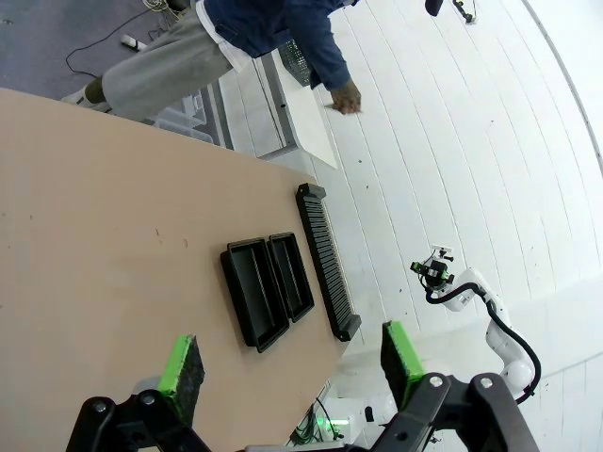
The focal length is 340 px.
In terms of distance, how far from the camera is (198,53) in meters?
0.968

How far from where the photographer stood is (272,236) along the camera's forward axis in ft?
2.302

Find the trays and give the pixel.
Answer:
[252,293]

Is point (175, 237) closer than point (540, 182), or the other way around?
point (175, 237)

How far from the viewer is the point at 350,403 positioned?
1053 mm

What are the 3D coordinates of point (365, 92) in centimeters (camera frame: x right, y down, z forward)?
(42.2, -88.3, 204.7)

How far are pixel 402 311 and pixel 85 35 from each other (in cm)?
243.9

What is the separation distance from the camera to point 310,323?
83.2 centimetres

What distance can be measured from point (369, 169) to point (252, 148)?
89.1 centimetres

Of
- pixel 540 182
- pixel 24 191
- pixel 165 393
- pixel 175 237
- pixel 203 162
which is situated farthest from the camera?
pixel 540 182

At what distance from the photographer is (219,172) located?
0.634m

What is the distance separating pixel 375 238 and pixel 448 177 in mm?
581

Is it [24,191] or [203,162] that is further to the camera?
[203,162]

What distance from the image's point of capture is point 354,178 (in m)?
2.100

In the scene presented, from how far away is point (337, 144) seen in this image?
213.0 centimetres

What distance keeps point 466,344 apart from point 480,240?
64.7cm

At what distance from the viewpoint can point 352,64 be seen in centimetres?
206.7

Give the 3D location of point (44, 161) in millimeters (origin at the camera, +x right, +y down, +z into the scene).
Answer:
(-274, -74, 290)
